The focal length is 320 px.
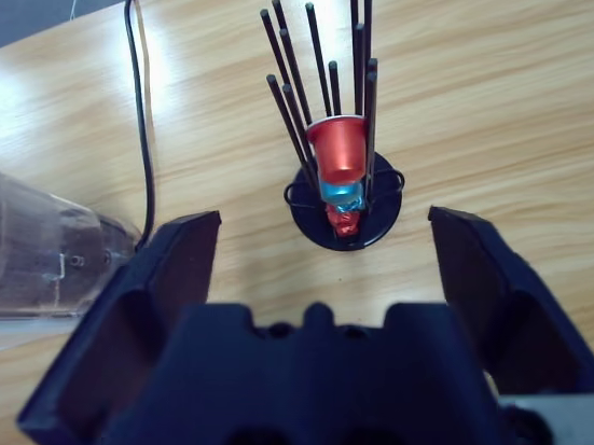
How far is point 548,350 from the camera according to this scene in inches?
2.38

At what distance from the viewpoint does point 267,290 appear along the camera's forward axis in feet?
1.016

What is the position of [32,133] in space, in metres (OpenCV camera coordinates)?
(-0.328, -0.111, 0.416)

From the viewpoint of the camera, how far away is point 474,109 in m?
0.320

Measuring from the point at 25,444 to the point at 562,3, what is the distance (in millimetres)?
728

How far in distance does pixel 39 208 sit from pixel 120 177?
14.4 cm

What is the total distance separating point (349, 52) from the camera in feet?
1.196

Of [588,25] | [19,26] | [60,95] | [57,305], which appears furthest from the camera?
[19,26]

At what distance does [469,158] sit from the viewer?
0.308 meters

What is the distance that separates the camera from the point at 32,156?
0.406 metres

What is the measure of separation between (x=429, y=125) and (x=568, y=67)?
6.25 inches

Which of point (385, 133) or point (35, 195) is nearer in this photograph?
point (35, 195)

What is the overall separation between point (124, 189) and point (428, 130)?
334 millimetres

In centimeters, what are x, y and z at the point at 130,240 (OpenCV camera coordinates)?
(-16.7, 1.9, 33.4)

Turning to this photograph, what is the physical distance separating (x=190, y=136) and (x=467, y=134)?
0.298 meters

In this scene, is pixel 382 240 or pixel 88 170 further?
pixel 88 170

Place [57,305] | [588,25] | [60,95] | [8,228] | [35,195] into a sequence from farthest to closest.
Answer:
[60,95] → [588,25] → [57,305] → [35,195] → [8,228]

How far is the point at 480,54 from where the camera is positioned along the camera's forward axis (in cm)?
33.5

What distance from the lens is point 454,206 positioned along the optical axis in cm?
29.9

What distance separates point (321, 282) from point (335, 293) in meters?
0.017

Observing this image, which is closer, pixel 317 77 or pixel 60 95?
pixel 317 77

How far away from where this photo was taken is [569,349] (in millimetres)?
55

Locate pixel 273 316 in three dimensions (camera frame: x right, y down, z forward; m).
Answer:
(-0.022, 0.088, 0.302)
